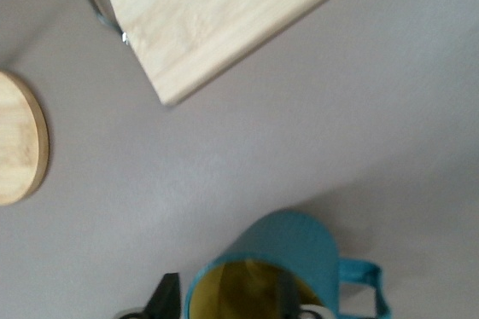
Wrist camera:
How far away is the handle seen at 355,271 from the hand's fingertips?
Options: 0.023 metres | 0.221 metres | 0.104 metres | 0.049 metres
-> 0.104 metres
